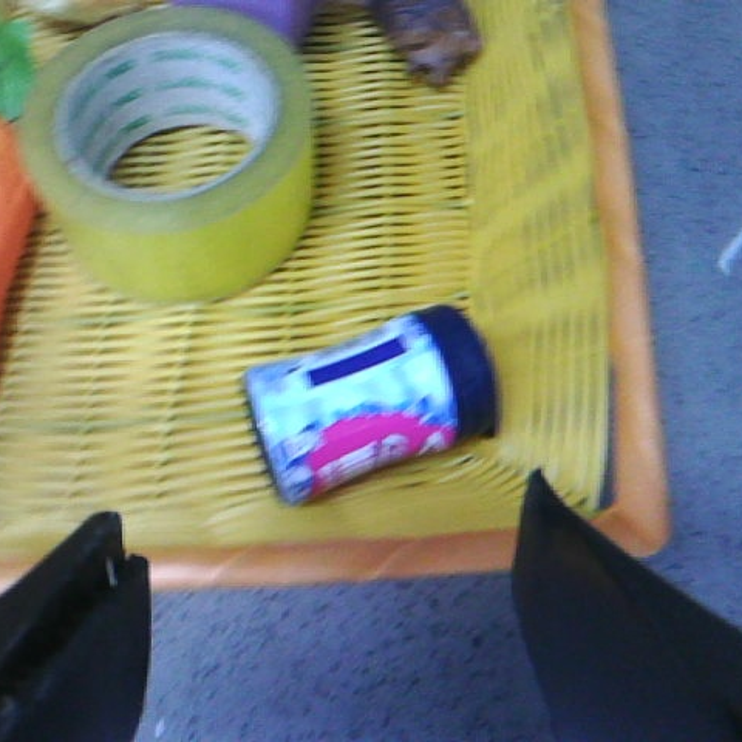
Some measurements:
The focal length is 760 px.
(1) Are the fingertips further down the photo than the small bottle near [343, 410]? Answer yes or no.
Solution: Yes.
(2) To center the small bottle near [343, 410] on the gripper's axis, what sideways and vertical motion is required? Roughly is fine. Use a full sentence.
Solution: The alignment correction needed for the small bottle near [343, 410] in the gripper's frame is 1 centimeter right and 3 centimeters down.
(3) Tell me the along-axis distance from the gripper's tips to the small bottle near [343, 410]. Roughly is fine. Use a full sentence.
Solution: The approach-axis offset between the TCP and the small bottle near [343, 410] is 12 centimeters.
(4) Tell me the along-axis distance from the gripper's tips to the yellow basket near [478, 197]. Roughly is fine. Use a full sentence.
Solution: The approach-axis offset between the TCP and the yellow basket near [478, 197] is 23 centimeters.
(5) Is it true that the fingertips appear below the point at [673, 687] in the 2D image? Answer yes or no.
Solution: No.
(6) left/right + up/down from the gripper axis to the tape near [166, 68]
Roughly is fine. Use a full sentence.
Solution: To center the tape near [166, 68] on the tool axis, the gripper moves 6 centimeters left and 7 centimeters up.
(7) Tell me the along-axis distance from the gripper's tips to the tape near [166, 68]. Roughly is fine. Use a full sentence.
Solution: The approach-axis offset between the TCP and the tape near [166, 68] is 24 centimeters.
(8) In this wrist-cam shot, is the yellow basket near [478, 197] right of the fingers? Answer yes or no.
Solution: yes
